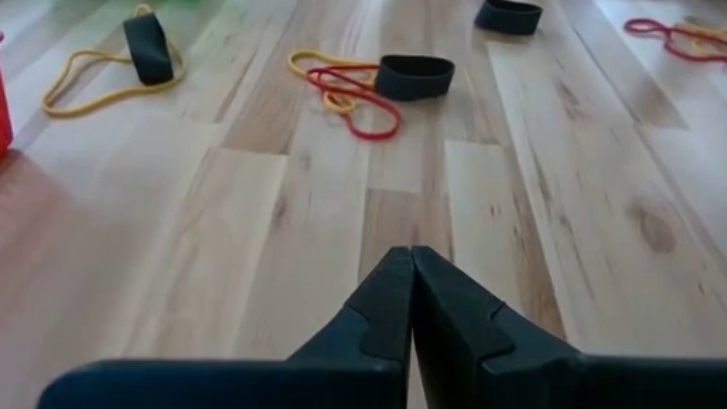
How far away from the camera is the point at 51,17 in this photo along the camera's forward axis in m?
0.339

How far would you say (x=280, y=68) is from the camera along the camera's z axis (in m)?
0.316

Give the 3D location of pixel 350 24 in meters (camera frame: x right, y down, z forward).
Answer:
(-0.011, -0.149, 0.374)

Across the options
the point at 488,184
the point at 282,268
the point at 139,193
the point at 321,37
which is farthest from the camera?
the point at 321,37

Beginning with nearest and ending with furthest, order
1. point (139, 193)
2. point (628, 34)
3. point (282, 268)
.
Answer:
1. point (282, 268)
2. point (139, 193)
3. point (628, 34)

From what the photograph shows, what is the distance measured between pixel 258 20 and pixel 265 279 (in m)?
0.251

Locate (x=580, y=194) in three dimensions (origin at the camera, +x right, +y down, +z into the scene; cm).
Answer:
(12.0, -0.6, 25.1)

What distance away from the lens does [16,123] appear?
0.826 ft

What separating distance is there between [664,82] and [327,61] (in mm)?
265

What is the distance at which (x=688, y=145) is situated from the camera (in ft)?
0.966

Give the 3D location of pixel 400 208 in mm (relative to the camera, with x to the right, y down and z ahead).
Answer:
(19, 2, 232)

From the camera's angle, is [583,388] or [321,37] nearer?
[583,388]

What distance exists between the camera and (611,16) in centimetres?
44.1

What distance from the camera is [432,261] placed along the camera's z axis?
0.314ft

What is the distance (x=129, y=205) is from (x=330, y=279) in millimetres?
103

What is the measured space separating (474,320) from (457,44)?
337 millimetres

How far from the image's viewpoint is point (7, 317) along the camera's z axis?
6.86 inches

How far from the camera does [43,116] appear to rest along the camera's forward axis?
0.258m

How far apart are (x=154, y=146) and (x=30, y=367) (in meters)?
0.124

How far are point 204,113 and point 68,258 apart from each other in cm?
11.4

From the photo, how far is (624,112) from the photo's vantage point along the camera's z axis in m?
0.316

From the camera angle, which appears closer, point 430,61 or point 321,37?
point 430,61

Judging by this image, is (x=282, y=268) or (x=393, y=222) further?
(x=393, y=222)
